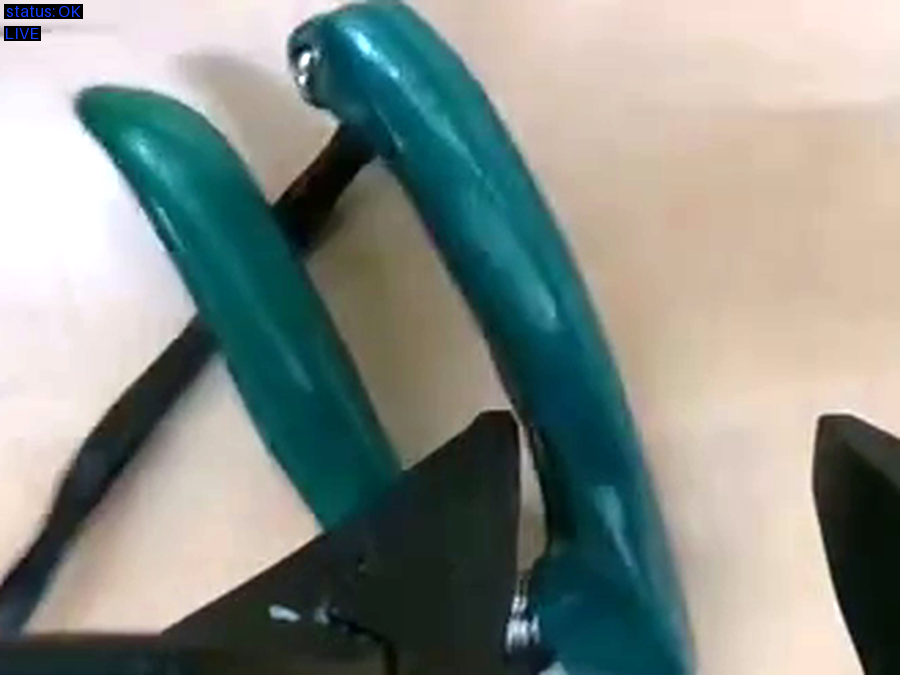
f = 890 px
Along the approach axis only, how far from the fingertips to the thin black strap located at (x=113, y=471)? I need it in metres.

0.021 m.

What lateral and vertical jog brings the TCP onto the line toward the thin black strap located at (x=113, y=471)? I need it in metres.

0.082 m to the left, 0.013 m down.

